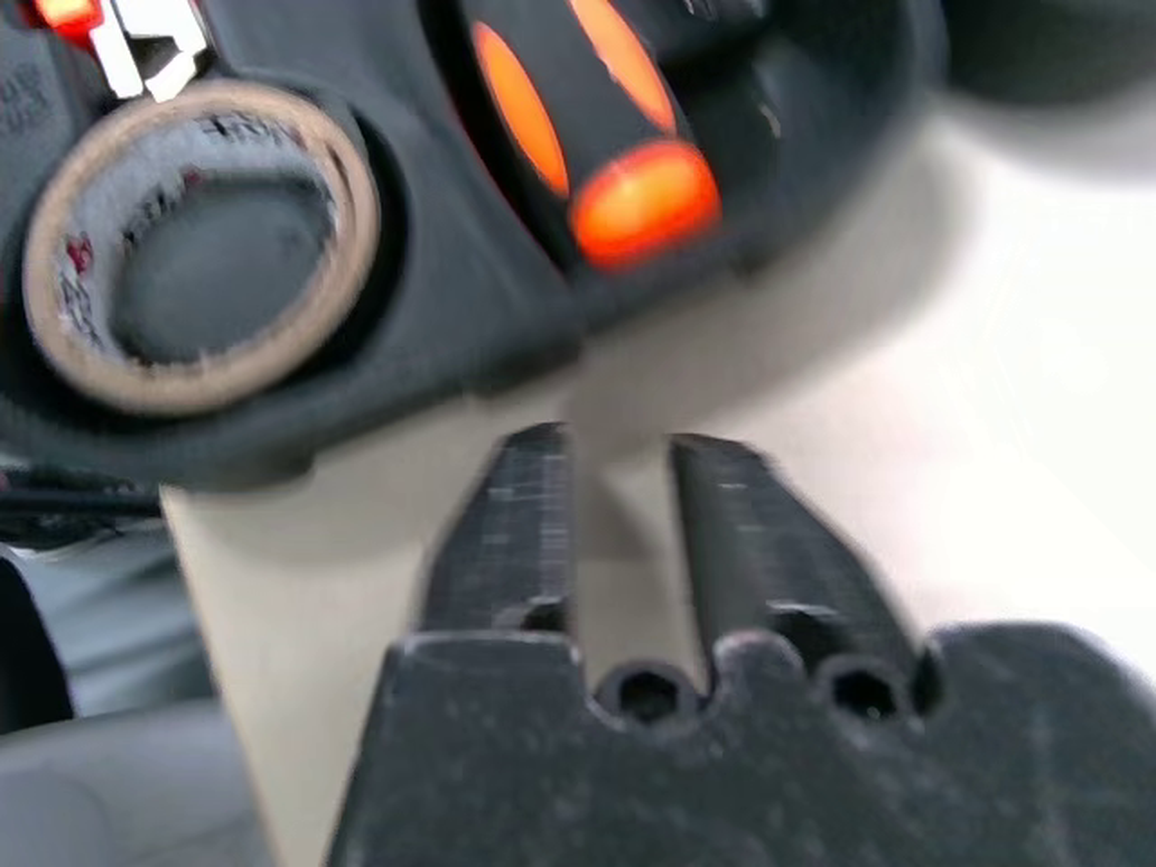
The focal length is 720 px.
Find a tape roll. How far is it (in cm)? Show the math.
Position in the image: (130, 172)
Edges: (66, 379), (328, 117)
Span in pixels = √((328 − 66)² + (379 − 117)²) = 371 px
Actual span ≈ 5.3 cm
Depth = focal length × actual span ÷ span in pixels = 720 × 5.3 ÷ 371 = 10.3 cm
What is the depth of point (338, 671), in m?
0.107
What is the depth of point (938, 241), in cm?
11.5
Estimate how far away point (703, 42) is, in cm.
11.3
